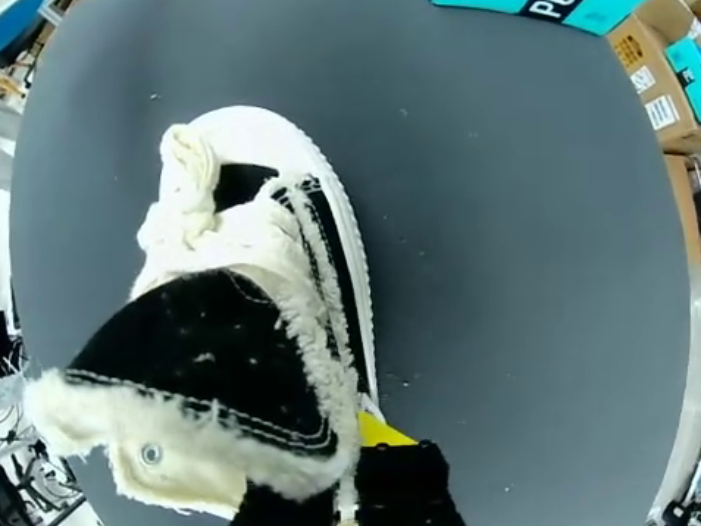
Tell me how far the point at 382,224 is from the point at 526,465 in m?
0.207

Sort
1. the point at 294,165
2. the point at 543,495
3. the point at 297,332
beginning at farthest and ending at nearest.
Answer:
the point at 543,495, the point at 294,165, the point at 297,332

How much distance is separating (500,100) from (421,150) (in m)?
0.080

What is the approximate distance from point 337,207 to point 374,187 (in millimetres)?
49

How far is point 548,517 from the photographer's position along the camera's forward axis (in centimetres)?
16.5

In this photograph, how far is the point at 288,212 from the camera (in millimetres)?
108

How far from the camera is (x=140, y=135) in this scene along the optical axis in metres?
0.177

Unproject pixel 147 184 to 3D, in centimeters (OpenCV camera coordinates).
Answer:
(-13.8, -5.8, 17.6)

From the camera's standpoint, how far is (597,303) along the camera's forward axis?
17.5cm

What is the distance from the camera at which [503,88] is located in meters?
0.182

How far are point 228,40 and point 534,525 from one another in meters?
0.486

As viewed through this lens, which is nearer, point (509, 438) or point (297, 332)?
point (297, 332)

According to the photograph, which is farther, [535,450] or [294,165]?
[535,450]

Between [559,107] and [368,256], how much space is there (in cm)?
19.9

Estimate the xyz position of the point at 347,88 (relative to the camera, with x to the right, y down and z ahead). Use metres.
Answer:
(-0.001, -0.114, 0.179)

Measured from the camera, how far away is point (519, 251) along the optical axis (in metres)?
0.176

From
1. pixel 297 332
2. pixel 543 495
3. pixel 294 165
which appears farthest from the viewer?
pixel 543 495

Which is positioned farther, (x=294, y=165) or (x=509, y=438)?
(x=509, y=438)

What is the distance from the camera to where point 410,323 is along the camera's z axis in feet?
0.567

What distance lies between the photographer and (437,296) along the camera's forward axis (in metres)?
0.174

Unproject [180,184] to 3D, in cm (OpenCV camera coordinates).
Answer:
(-5.8, -2.8, 9.2)

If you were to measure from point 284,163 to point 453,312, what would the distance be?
123 millimetres

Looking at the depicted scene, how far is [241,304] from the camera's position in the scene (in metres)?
0.077
